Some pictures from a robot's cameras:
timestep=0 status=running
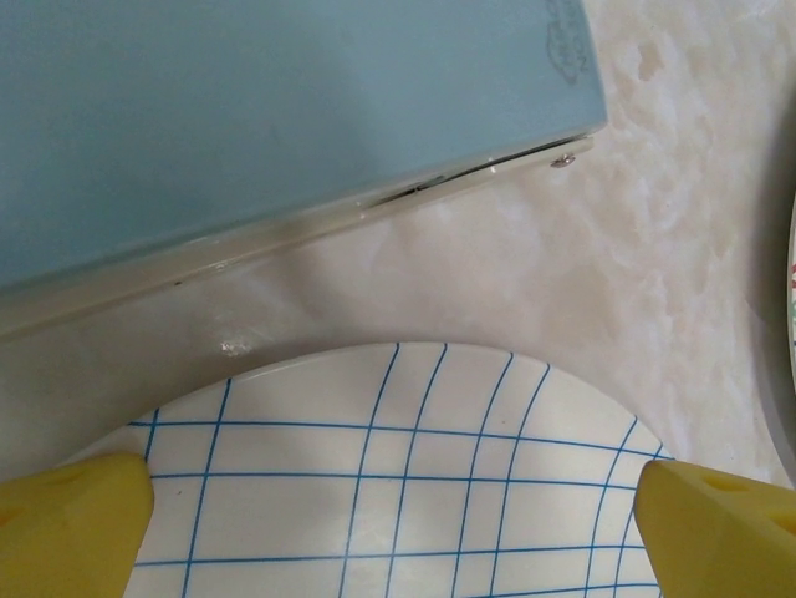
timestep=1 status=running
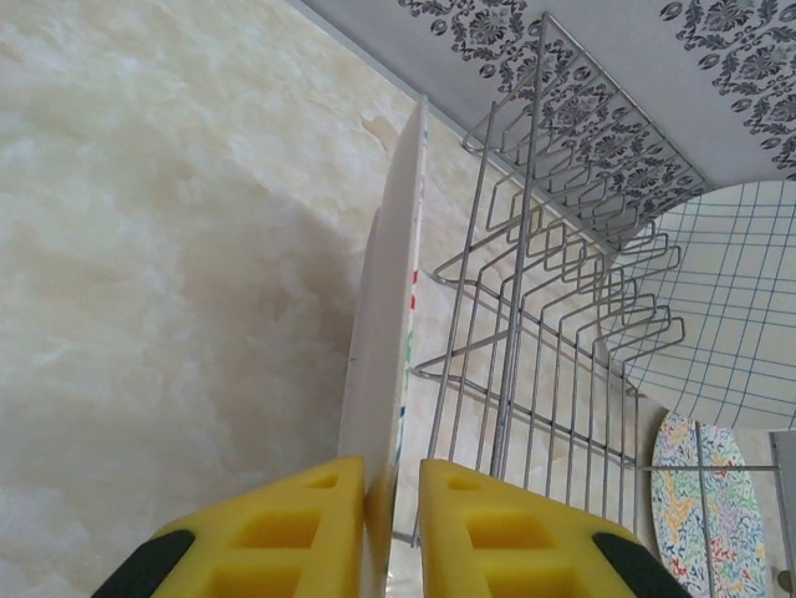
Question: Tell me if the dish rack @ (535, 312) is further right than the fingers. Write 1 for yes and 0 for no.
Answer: 1

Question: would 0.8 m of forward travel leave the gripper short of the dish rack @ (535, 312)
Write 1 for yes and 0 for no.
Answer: 0

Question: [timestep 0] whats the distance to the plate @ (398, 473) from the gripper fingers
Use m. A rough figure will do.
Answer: 0.04 m

